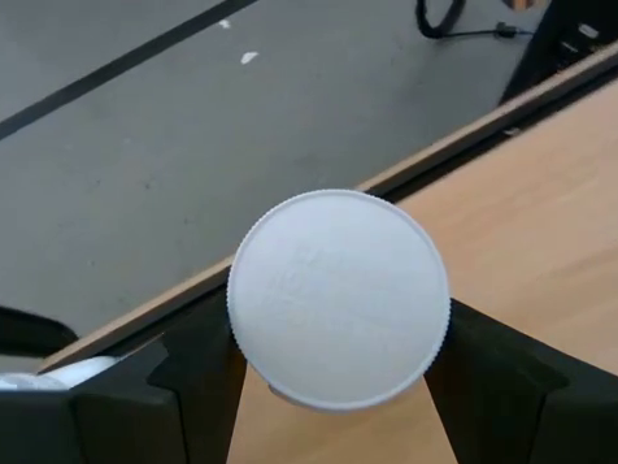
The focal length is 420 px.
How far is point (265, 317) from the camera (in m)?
0.082
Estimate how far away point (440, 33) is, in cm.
123.5
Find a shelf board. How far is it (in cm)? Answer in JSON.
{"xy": [600, 220], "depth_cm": 15.6}
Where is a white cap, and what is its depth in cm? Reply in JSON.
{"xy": [339, 299], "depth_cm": 8.1}
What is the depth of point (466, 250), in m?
0.159
